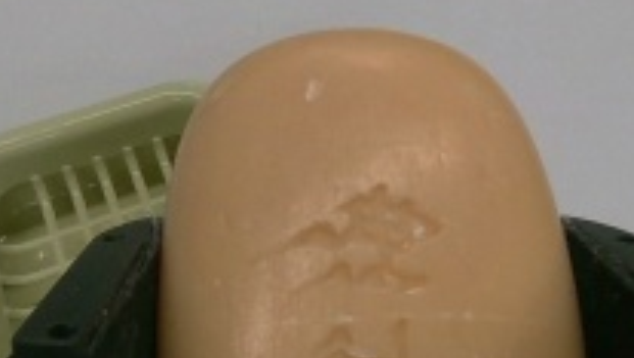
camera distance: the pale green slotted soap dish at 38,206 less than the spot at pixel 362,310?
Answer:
no
